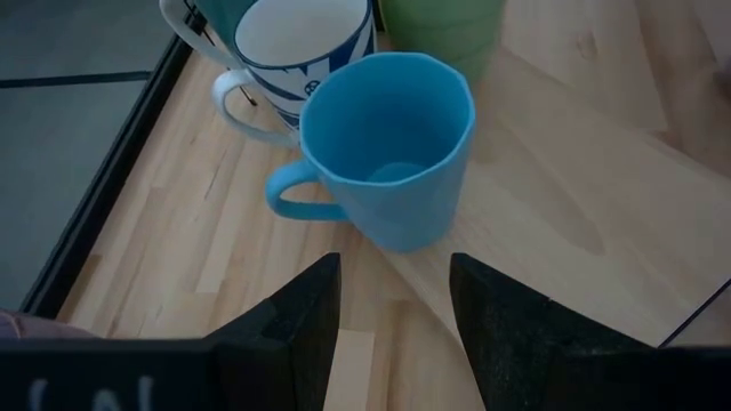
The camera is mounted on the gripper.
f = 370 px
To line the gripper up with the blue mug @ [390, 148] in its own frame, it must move 0.8 centimetres up.
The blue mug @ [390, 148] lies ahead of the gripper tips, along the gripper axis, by 15.2 centimetres.
